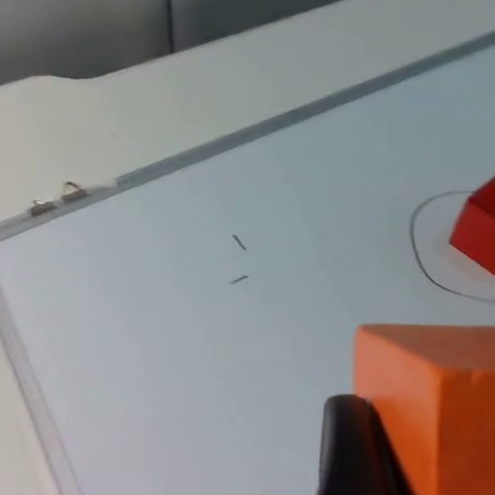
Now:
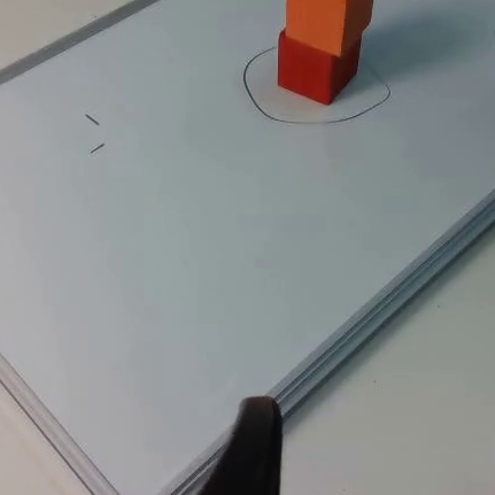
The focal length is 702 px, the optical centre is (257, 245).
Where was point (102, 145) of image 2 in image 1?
[245, 277]
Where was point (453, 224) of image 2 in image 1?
out of view
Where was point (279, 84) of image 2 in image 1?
[450, 242]
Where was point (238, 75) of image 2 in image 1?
[404, 218]
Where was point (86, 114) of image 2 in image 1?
[235, 235]
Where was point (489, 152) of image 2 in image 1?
out of view
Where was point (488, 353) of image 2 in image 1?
out of view
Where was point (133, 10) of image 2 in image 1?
[303, 115]
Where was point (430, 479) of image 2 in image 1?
out of view
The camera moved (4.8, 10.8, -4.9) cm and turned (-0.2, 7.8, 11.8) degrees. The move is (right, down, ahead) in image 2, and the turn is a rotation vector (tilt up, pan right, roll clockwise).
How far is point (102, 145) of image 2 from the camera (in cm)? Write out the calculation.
In image 1: (245, 277)
Lens distortion: small
Without the rotation = (245, 277) rotated by (0.2, -7.8, -11.8) degrees = (156, 287)
Shift in y = 287 - 145 = 142 px
Pixels from centre = 287 - 245 = 42 px
Depth = (focal length * move down - pixels from centre * move ahead) / shift = (702 * 10.8 - 42 * (-4.9)) / 142 = (7581.6 - (-205.8)) / 142 = 7787.4 / 142 = 54.8 cm
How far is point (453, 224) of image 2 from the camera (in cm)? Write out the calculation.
In image 1: out of view, so can't triangulate
Estimated depth ~ 49.8 cm
